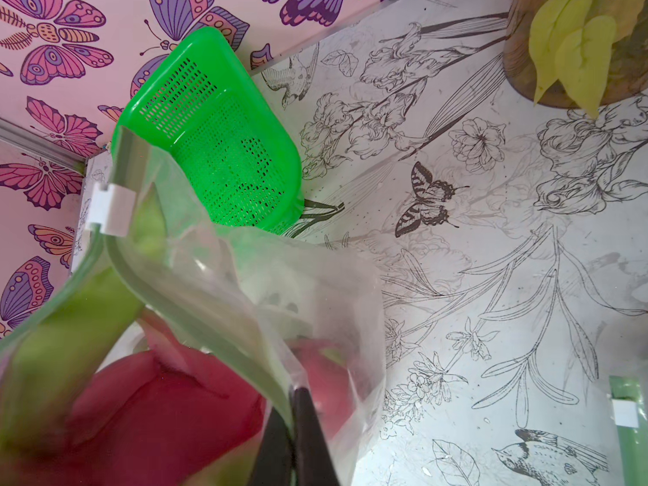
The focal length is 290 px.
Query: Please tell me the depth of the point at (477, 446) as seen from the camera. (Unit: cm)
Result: roughly 29.5 centimeters
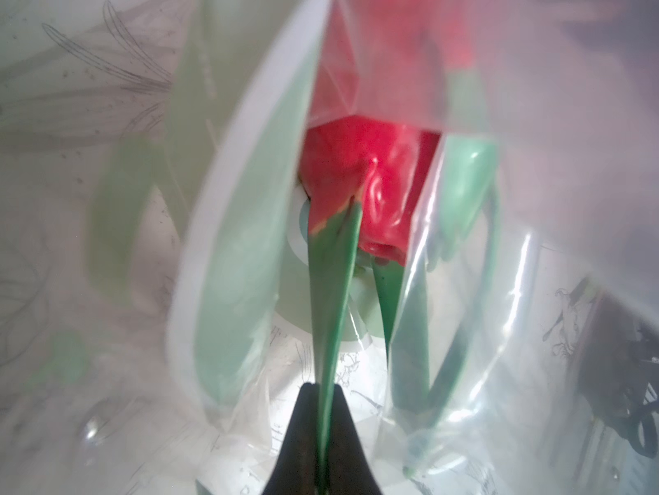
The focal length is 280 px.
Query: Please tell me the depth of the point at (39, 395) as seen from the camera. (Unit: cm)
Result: roughly 11.3 centimeters
